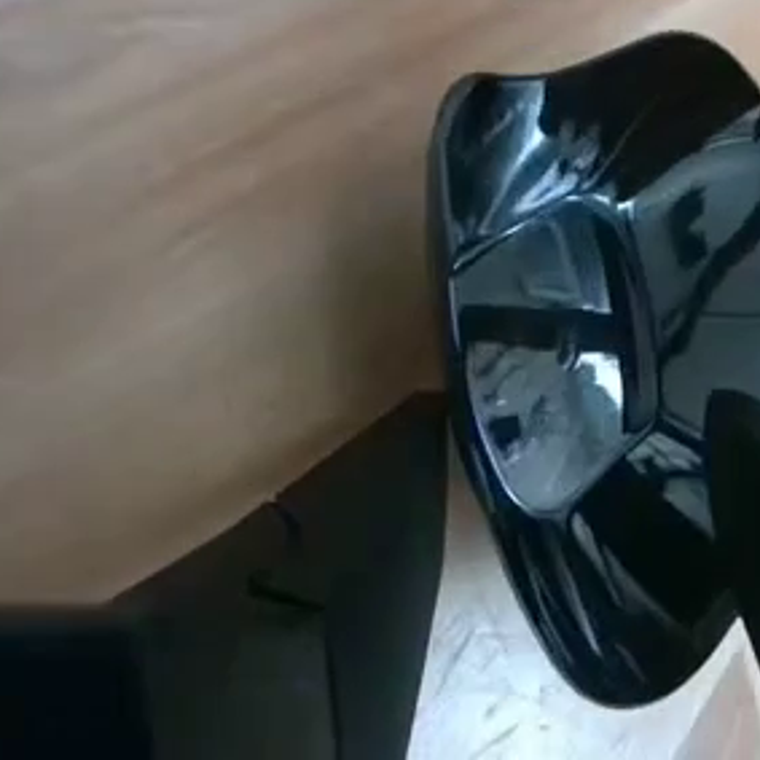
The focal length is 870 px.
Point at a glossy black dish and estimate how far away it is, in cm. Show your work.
Pixel: (613, 205)
Edges: (592, 64), (676, 684)
Size in pixels = sqrt((676 - 592)**2 + (684 - 64)**2) = 626 px
Actual size ~ 8.2 cm
Distance from the camera = focal length * actual size / size in pixels = 870 * 8.2 / 626 = 11.4 cm
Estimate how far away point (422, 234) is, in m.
0.111
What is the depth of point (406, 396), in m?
0.110
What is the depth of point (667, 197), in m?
0.121
